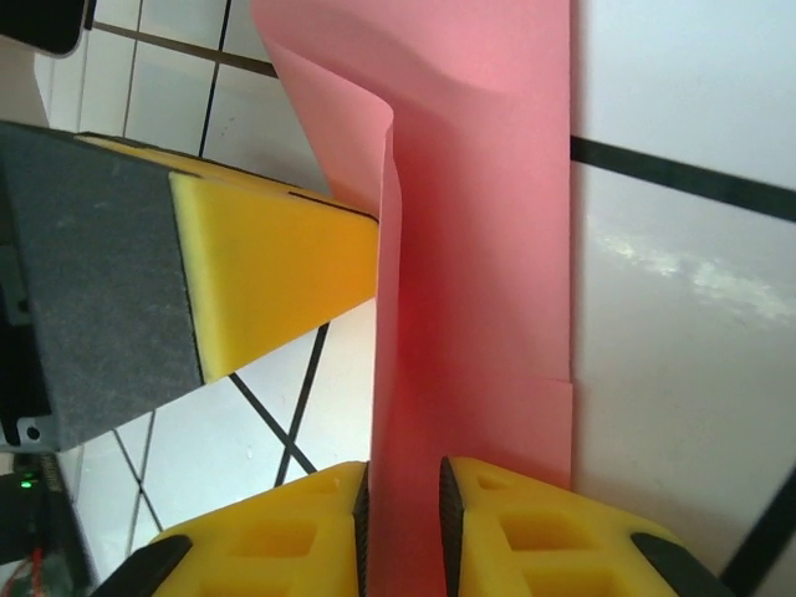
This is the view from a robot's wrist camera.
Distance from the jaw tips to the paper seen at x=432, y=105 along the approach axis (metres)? roughly 0.045 m
